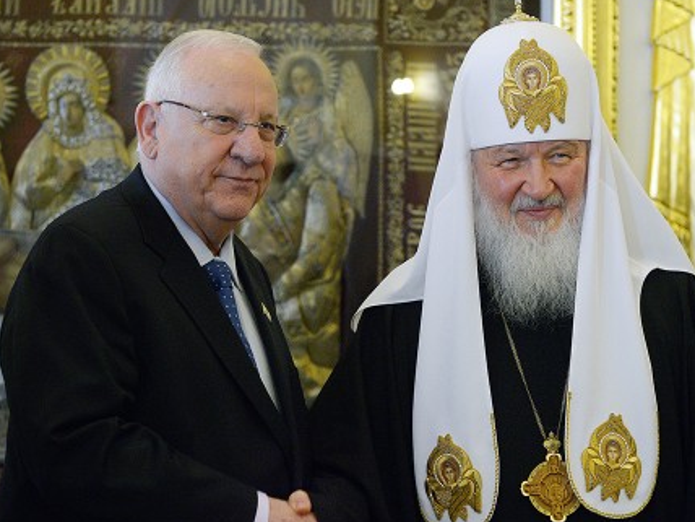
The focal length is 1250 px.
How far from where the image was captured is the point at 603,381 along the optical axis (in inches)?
125

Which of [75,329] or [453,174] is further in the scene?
[453,174]

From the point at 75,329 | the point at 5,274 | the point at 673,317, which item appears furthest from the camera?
the point at 5,274

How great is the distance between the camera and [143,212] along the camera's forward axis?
2964mm

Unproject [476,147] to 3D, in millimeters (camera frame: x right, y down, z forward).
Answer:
(348, -306, 3377)

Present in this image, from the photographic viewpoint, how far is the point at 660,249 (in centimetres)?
334

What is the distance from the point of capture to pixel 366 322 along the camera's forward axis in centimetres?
342

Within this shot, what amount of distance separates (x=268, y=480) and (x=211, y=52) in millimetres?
1014

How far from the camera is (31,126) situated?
14.1ft

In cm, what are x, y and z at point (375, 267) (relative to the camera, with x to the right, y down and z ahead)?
(10, 2, 440)

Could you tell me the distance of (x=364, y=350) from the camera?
11.1ft

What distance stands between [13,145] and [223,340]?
1744 millimetres

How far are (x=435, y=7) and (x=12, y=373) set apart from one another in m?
2.36

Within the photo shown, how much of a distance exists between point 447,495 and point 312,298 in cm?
135

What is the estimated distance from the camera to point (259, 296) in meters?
3.27

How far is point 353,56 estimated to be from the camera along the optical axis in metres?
4.41

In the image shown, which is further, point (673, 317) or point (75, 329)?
point (673, 317)

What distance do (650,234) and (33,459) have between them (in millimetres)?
1708

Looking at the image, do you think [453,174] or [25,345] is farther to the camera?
[453,174]

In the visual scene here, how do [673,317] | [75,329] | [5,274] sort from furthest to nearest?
[5,274], [673,317], [75,329]

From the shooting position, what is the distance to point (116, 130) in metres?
4.33

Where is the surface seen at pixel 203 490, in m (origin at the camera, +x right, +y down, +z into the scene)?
(-0.30, 0.48, 2.62)

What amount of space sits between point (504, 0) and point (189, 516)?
100 inches
